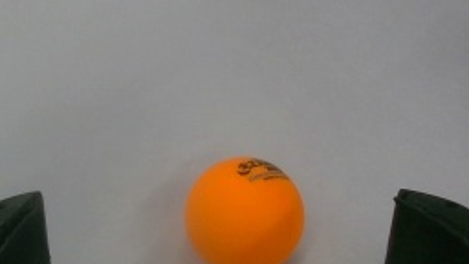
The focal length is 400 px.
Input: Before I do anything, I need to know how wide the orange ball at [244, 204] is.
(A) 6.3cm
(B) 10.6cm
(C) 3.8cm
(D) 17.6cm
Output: C
